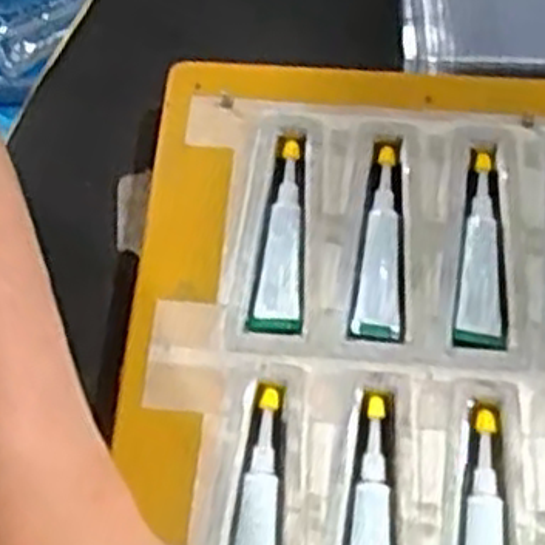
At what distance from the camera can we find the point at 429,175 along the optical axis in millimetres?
442

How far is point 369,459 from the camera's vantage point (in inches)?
15.79

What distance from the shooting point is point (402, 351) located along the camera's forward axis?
16.24 inches

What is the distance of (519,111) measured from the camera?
449mm

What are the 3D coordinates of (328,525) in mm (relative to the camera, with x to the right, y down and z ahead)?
(21, 92, 391)

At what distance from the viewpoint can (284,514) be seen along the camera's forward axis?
0.39 m

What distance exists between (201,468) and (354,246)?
10.9cm

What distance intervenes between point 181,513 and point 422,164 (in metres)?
0.18

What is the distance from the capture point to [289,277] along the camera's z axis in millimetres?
426

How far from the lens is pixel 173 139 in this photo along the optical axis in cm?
45.3

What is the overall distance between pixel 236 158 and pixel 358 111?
60 millimetres

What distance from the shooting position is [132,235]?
0.48 m

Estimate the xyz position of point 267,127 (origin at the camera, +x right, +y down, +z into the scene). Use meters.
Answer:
(-0.002, -0.066, 0.451)

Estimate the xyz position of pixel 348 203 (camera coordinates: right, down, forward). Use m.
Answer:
(0.033, -0.030, 0.436)

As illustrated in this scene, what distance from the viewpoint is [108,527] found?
360 mm
